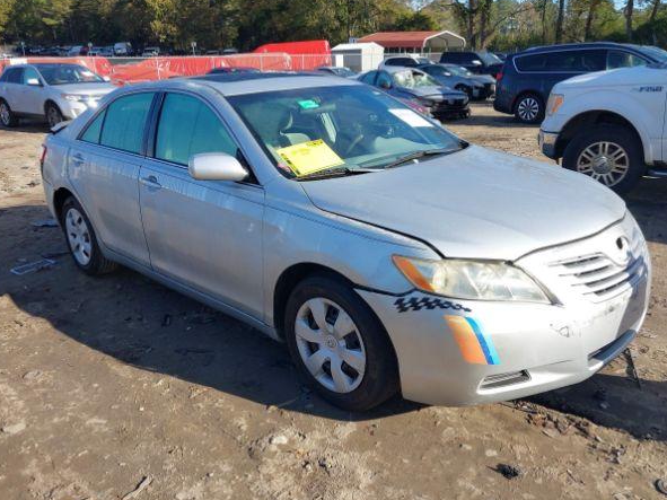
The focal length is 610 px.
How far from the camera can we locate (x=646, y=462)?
9.00 feet

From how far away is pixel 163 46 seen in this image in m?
71.8

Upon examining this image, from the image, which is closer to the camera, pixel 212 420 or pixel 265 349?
pixel 212 420

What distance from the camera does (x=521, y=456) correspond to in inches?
111

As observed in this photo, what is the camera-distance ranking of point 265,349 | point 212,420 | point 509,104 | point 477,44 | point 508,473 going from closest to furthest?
point 508,473, point 212,420, point 265,349, point 509,104, point 477,44

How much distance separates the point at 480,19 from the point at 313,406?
185ft

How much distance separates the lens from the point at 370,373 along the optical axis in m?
2.91

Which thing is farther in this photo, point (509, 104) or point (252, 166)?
point (509, 104)

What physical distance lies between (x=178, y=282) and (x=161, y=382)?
76 centimetres

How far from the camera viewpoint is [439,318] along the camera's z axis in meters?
2.61

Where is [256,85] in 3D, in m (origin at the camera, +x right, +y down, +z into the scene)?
(-0.50, -1.06, 3.98)

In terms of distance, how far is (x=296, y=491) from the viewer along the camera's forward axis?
2669 mm

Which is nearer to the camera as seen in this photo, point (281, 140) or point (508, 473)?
point (508, 473)

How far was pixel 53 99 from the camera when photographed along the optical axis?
13.9m

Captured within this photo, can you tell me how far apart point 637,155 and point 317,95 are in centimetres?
431

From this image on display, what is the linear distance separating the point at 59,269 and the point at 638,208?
5995 mm

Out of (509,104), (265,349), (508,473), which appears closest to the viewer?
(508,473)

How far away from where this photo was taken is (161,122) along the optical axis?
4.15 m

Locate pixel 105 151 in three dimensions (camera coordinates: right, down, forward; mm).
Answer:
(-1716, -738, 4624)

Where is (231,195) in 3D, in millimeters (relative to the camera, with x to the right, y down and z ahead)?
(-575, -307, 3480)

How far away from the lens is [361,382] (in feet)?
9.82

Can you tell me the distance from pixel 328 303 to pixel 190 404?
1.01m

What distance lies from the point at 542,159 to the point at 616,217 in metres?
7.07
